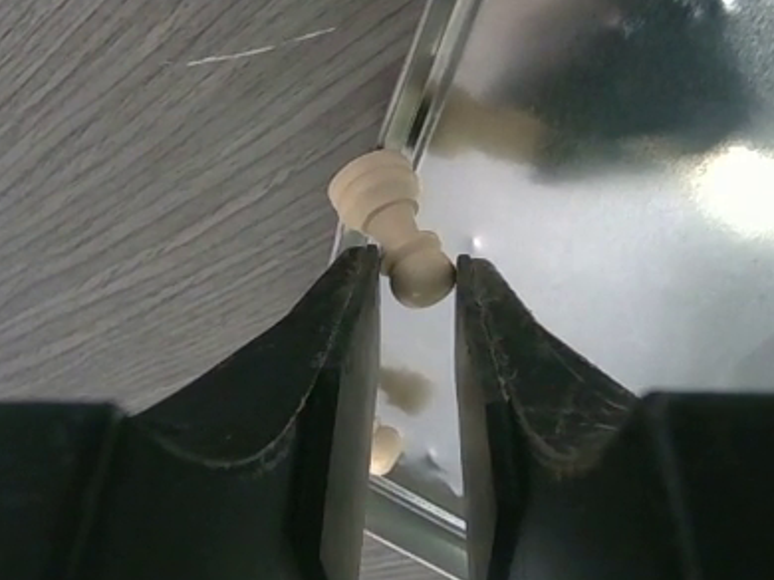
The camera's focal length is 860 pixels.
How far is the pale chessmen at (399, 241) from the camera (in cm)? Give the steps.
Actual size ≈ 3.0 cm
Endpoints: (359, 160), (431, 304)
Size in pixels = √((431 − 359)² + (304 − 160)²) = 161 px
Depth = focal length × actual size ÷ size in pixels = 860 × 3.0 ÷ 161 = 16.0 cm
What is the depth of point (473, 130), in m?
0.165
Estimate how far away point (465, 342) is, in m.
0.104
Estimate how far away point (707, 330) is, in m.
0.169
